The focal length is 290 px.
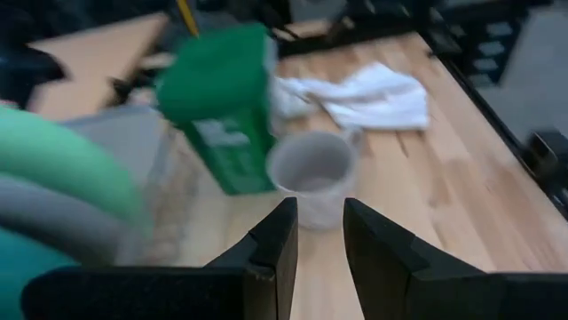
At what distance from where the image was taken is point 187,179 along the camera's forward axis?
496 millimetres

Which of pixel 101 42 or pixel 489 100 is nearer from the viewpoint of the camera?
pixel 489 100

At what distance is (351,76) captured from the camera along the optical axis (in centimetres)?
60.9

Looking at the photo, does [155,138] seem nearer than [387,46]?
Yes

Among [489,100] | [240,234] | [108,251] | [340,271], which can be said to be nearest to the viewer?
[108,251]

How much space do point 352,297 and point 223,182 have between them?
0.23m

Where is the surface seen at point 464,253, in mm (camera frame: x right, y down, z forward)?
(203, 104, 325)

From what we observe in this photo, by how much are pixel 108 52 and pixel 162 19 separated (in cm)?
28.3

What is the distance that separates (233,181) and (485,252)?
1.061ft

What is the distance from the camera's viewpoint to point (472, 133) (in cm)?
43.7

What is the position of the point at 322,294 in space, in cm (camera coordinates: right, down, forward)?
(4.1, 15.0, 32.5)

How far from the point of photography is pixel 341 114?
1.676 feet

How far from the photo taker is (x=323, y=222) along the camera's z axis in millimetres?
360

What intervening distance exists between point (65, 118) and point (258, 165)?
0.66 m

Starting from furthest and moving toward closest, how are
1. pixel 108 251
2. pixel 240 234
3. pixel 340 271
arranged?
pixel 240 234, pixel 340 271, pixel 108 251

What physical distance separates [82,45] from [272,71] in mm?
1171

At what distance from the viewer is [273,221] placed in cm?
8.4

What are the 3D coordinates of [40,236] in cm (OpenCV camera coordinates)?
(-19.5, 5.8, 22.5)

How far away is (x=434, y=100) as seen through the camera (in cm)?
50.4

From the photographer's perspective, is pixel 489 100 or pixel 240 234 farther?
pixel 489 100

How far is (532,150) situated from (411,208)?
16.5cm

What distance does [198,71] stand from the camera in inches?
13.26
